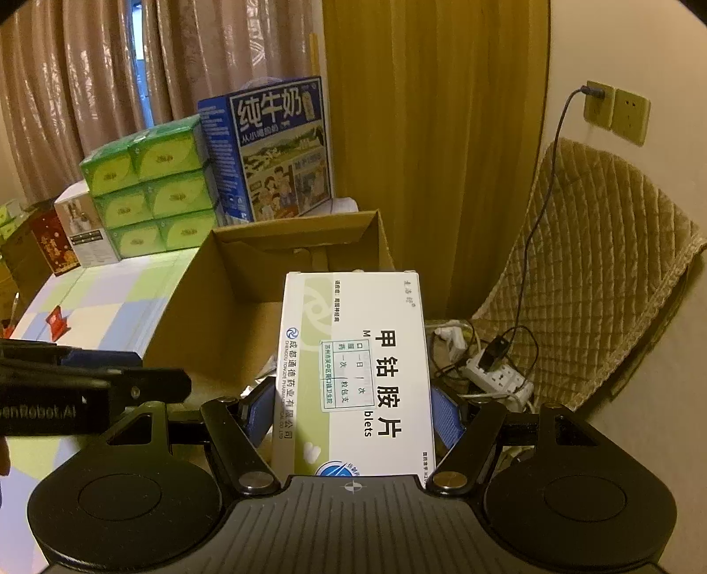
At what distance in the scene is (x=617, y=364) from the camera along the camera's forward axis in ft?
1.349

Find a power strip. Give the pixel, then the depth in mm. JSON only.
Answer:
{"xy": [495, 375], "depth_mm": 637}

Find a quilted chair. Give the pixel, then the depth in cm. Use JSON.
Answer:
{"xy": [597, 287], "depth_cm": 47.1}

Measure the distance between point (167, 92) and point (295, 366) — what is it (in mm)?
1605

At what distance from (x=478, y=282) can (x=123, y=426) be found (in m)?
0.991

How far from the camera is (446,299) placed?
3.190 feet

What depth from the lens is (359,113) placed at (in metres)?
0.591

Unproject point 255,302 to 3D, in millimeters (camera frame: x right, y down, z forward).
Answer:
(-136, 0, 463)

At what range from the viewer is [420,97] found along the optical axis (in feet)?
1.903

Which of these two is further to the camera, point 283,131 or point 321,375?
point 283,131

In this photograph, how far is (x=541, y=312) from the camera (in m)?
0.639

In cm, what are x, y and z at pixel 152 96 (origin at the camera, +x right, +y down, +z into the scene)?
(-90.3, -93.8, 108.4)

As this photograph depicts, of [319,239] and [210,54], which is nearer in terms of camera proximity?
[319,239]

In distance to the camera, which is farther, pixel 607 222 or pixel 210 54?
pixel 210 54

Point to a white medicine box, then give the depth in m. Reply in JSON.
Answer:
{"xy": [354, 353], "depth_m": 0.129}

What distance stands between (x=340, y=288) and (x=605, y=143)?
64.6 centimetres

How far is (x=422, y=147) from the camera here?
65.9 centimetres

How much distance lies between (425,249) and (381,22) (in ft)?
1.888

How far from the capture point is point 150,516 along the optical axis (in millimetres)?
40

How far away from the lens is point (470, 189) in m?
0.747
